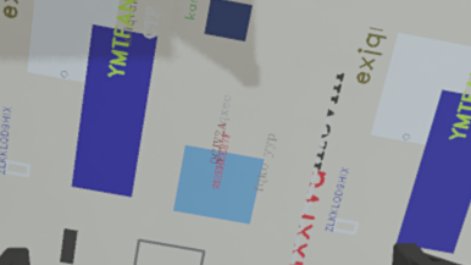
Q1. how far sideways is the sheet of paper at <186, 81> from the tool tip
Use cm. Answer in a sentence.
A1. The sideways correction needed to align the end effector with the sheet of paper is 0.9cm to the left.

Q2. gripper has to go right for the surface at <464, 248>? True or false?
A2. True

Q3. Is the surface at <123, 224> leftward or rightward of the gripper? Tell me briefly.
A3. Measured against the claw, the surface at <123, 224> lies left.

